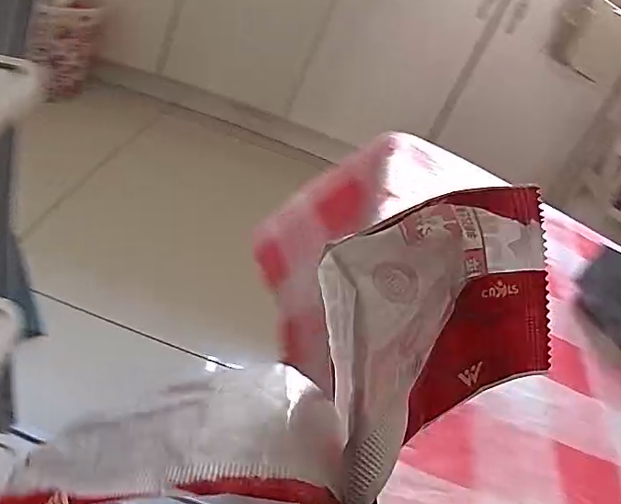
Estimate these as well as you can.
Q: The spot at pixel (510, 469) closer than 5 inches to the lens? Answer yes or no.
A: No
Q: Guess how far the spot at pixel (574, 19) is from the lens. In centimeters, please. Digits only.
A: 114.2
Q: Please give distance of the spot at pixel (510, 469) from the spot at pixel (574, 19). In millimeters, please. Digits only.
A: 1224
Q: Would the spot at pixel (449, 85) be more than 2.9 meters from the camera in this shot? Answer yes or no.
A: No
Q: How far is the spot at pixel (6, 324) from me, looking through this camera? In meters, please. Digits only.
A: 0.320
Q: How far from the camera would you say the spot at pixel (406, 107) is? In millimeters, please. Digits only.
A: 1393
